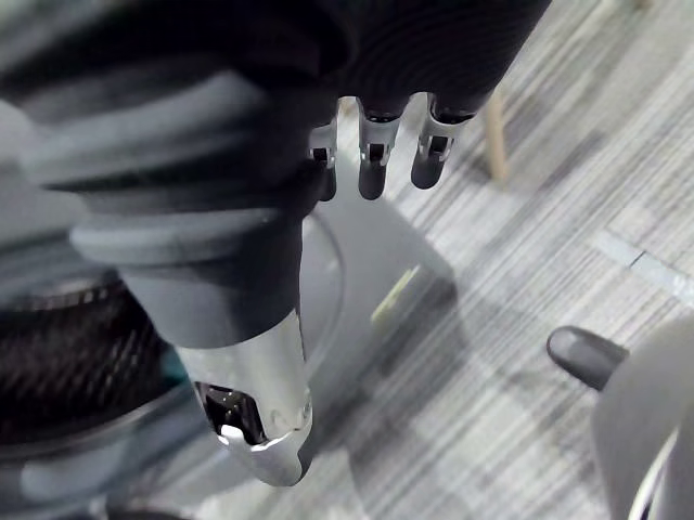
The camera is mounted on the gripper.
What's the distance from my viewpoint to pixel (468, 384)? A rough figure will do.
56 cm.
What's the distance from my viewpoint to pixel (144, 259)? A rough figure will do.
5 cm.
What's the distance from my viewpoint to pixel (666, 471)? A rough figure will do.
17 cm.
What's the distance from my viewpoint to pixel (415, 213)? A rough figure will do.
66 cm.
What's the distance from my viewpoint to pixel (612, 222)? A rough figure will do.
51 cm.
